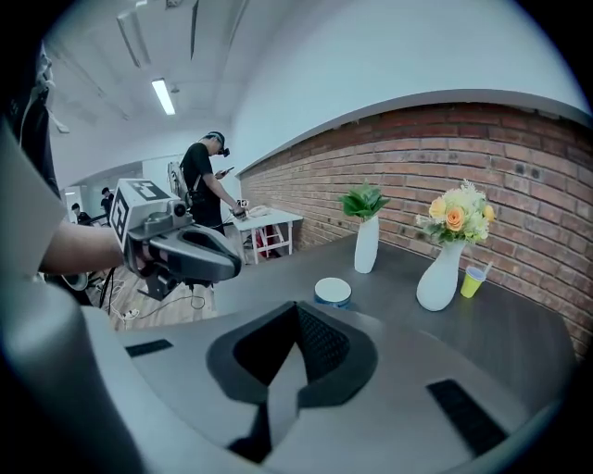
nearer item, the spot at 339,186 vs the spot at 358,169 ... The spot at 358,169
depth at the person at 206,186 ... 38.2 inches
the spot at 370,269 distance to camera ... 18.1 inches
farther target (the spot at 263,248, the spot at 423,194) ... The spot at 263,248
